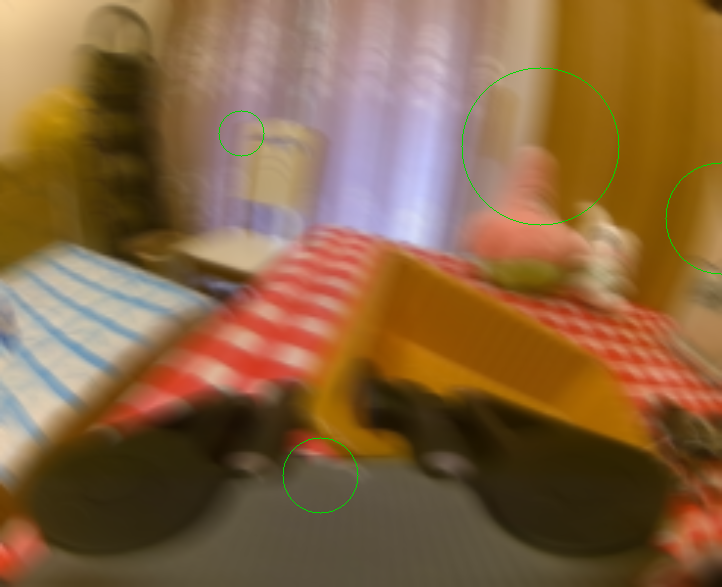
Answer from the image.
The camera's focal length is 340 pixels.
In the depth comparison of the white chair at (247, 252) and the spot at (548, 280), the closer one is the spot at (548, 280).
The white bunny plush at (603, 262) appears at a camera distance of 48 centimeters.
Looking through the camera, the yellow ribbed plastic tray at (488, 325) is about 28 centimeters away.
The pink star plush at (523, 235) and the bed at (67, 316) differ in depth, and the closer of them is the pink star plush.
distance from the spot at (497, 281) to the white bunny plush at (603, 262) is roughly 21 centimeters
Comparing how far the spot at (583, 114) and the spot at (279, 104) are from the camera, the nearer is the spot at (583, 114).
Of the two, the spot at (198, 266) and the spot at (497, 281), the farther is the spot at (198, 266).
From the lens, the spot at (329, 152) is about 144 centimeters away.
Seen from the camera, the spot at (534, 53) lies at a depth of 51 centimeters.
